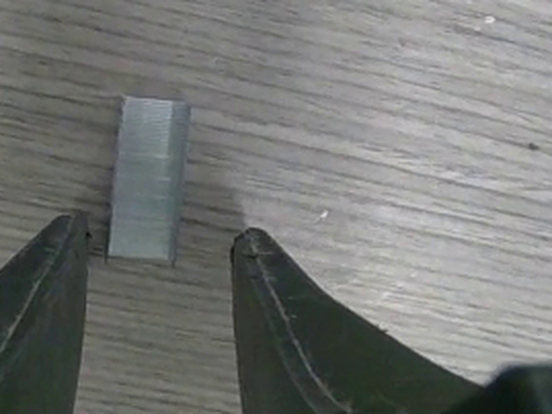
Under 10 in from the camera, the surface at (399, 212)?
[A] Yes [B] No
[A]
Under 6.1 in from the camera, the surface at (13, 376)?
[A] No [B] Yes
[B]
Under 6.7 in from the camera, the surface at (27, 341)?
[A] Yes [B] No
[A]
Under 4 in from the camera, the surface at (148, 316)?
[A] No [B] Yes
[A]
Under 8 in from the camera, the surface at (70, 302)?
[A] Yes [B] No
[A]
